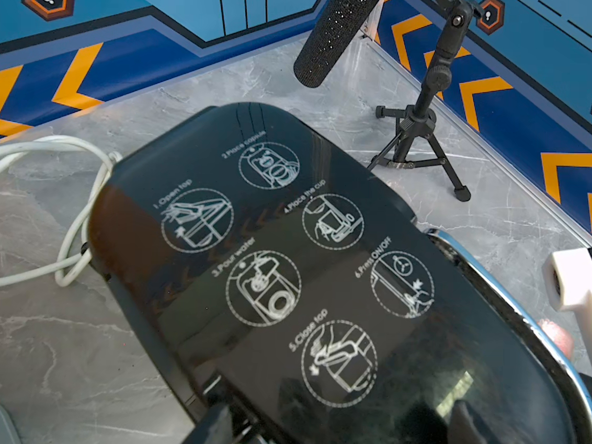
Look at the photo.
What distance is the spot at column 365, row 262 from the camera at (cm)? 11.3 centimeters.
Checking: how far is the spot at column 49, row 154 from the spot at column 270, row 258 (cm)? 41.9 centimeters.
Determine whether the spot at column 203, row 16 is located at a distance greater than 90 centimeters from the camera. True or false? False.
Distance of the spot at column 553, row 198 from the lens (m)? 0.498 meters.
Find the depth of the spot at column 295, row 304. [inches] 4.2 inches.
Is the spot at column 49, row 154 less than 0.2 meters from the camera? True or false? False.
